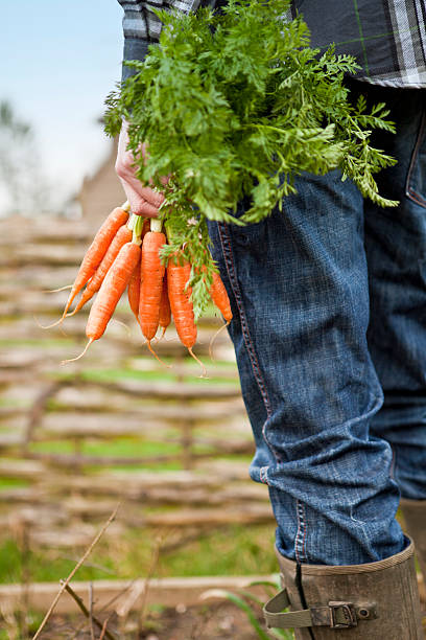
How much length does the orange carrot located at 96,253 have? Measure in cm.
Answer: About 15.7 cm.
Width across the bunch of carrots, please. Measure in cm.
Answer: About 16.9 cm.
Compute the depth of the orange carrot located at 96,253 in camera coordinates. Measure in cm.
Answer: About 90.3 cm.
